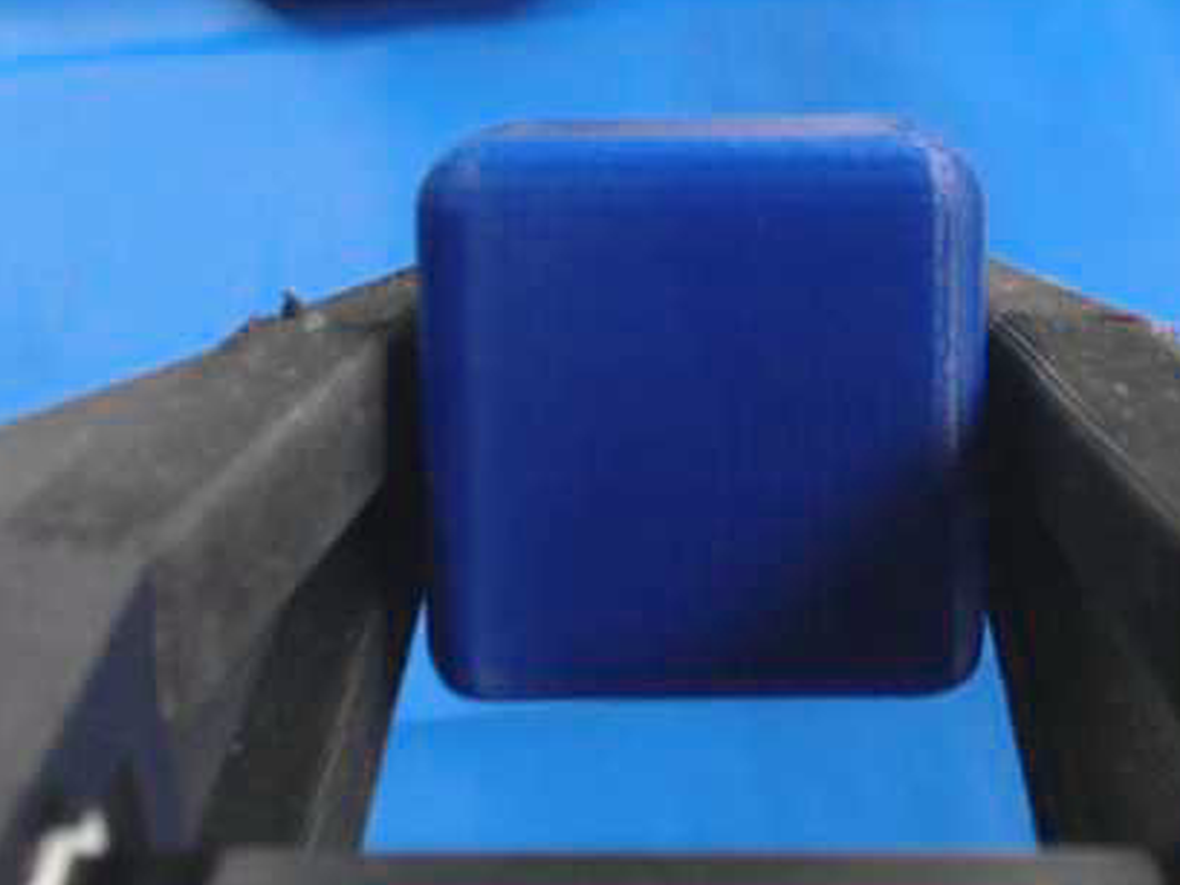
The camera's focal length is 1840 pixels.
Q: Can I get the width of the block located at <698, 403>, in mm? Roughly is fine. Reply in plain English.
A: A grasp on the block located at <698, 403> requires a jaw opening of about 42 millimetres.
